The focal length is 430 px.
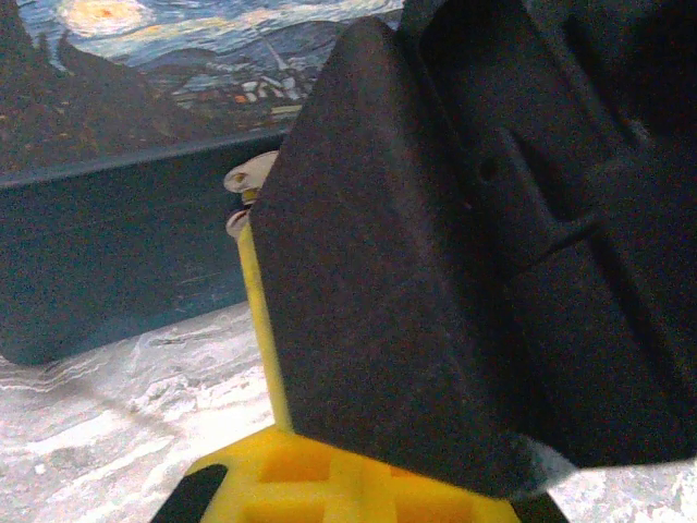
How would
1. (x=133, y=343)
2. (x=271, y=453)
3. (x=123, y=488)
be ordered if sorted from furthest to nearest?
(x=133, y=343)
(x=123, y=488)
(x=271, y=453)

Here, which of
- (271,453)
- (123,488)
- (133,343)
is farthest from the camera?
(133,343)

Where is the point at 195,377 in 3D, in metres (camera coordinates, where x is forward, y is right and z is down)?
(0.143, -0.051, 0.039)

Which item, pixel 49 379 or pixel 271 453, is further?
pixel 49 379

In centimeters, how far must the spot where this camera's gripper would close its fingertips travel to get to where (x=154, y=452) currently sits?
7.4

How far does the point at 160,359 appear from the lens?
0.145 metres

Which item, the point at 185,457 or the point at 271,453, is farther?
the point at 185,457

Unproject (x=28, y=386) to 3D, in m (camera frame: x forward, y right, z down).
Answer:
(0.133, -0.100, 0.039)

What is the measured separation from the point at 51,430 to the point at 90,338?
2.9cm

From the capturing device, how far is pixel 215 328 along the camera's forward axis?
0.504 ft

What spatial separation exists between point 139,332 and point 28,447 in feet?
0.143

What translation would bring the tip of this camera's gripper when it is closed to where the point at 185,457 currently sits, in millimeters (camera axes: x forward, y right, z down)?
(37, -51, 25)

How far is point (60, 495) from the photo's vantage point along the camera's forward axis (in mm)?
119

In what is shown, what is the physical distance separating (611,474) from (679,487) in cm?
2.5

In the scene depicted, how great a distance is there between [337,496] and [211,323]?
0.109 metres

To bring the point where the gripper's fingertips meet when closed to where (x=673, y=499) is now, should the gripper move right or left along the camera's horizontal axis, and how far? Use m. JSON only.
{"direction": "right", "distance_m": 0.112}

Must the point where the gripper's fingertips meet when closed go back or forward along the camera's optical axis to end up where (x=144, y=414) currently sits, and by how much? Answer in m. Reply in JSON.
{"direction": "forward", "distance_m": 0.041}

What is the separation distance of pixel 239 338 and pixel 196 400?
0.025 m

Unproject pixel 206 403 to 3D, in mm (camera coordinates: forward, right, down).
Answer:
(139, -46, 46)

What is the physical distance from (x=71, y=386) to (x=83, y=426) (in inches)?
0.56

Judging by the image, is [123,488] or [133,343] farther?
[133,343]

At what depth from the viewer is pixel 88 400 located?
0.439 ft

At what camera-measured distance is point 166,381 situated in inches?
5.54

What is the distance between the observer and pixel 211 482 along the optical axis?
0.060 meters

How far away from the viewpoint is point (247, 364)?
14.9 centimetres

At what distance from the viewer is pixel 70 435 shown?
0.128 metres

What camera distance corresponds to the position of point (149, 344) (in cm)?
14.7
